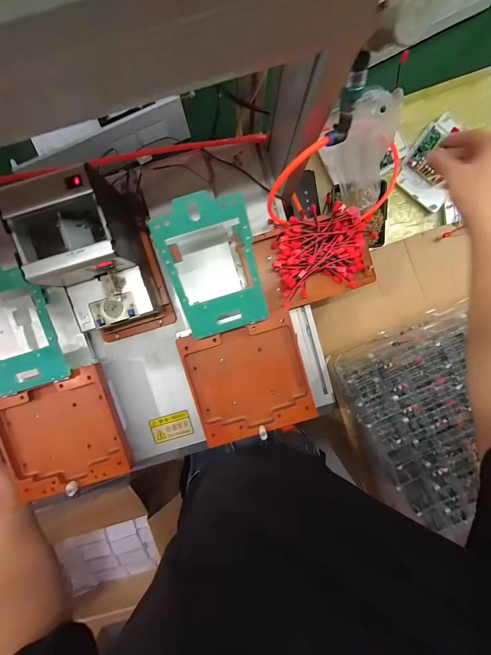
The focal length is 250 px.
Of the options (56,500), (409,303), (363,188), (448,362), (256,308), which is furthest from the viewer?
(56,500)

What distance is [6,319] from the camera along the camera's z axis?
0.445 m

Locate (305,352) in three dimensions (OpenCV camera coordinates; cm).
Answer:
(11.8, 5.0, 49.4)

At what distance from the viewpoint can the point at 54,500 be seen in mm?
903

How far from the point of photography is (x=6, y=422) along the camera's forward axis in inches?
17.72

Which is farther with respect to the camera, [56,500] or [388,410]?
[56,500]

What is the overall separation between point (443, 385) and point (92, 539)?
1536 millimetres

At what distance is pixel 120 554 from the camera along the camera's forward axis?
1194 millimetres

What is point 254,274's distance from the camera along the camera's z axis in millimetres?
386

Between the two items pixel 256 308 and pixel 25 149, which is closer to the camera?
pixel 256 308

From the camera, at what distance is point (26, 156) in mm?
491

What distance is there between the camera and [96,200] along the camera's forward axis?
0.322 metres

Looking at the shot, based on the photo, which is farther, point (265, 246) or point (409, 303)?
point (409, 303)

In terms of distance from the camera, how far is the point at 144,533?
1.232 m

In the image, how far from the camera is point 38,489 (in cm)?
44.4

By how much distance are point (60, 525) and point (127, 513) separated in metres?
0.256

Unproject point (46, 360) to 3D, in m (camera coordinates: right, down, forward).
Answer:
(-0.334, 0.056, 0.421)

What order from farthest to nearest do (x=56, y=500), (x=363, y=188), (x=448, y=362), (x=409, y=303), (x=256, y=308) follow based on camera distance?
(x=56, y=500) > (x=409, y=303) > (x=363, y=188) > (x=448, y=362) > (x=256, y=308)

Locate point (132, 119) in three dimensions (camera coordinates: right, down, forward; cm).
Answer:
(-22.2, -40.7, 49.1)

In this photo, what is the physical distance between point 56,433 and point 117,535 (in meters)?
1.122

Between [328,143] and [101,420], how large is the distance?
544mm

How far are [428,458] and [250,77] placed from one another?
2.297 feet

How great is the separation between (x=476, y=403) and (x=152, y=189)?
0.574 meters
